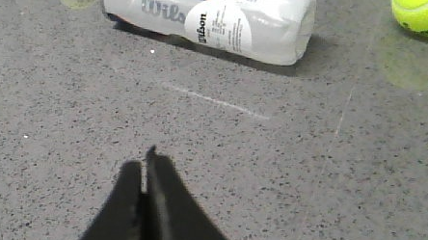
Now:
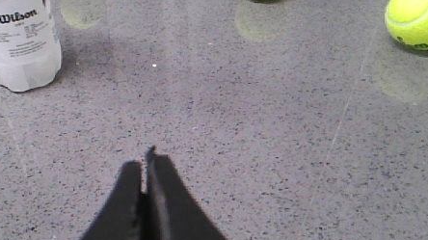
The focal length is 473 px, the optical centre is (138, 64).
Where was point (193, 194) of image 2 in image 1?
[192, 190]
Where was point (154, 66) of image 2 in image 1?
[152, 51]
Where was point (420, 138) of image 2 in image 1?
[425, 130]
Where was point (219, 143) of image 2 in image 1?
[218, 134]
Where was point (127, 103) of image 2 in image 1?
[124, 92]
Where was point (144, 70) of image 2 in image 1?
[141, 57]
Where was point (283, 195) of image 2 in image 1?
[284, 190]
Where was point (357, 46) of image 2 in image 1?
[361, 32]
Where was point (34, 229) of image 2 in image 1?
[28, 225]
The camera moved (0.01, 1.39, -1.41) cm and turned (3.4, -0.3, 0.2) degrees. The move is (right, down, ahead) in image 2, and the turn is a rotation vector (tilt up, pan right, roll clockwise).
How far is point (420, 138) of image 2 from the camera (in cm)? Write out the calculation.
In image 1: (425, 130)
Lens distortion: small
Without the rotation = (425, 130) rotated by (-3.4, 0.3, -0.2) degrees = (432, 158)
Disparity in y = 158 - 138 = 20 px
Pixels from centre = 158 - 64 = 94 px
Depth = (focal length * move down - pixels from centre * move ahead) / disparity = (473 * 1.39 - 94 * (-1.41)) / 20 = (657.47 - (-132.54)) / 20 = 790.01 / 20 = 39.5 cm
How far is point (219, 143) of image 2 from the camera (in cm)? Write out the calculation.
In image 1: (218, 134)
Lens distortion: small
Without the rotation = (218, 134) rotated by (-3.4, 0.3, -0.2) degrees = (222, 163)
Disparity in y = 163 - 143 = 20 px
Pixels from centre = 163 - 64 = 99 px
Depth = (focal length * move down - pixels from centre * move ahead) / disparity = (473 * 1.39 - 99 * (-1.41)) / 20 = (657.47 - (-139.59)) / 20 = 797.06 / 20 = 39.9 cm
